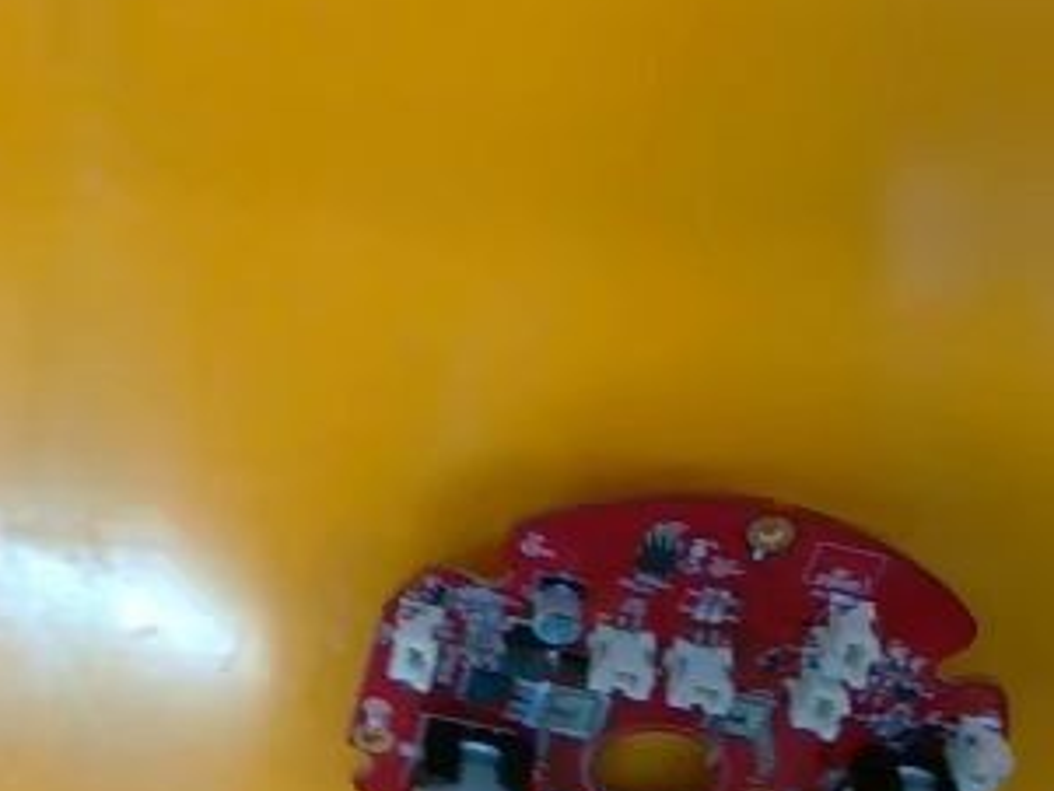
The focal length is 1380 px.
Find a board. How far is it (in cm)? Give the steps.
Pixel: (674, 733)
Opposite edges: (355, 707), (1006, 707)
Span in the image = 1006 − 355 = 651 px
Real span ≈ 9.4 cm
Distance from the camera = focal length × real span ÷ span in the image = 1380 × 9.4 ÷ 651 = 19.9 cm
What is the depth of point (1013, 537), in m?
0.195
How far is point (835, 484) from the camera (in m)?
0.193
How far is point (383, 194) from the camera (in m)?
0.178
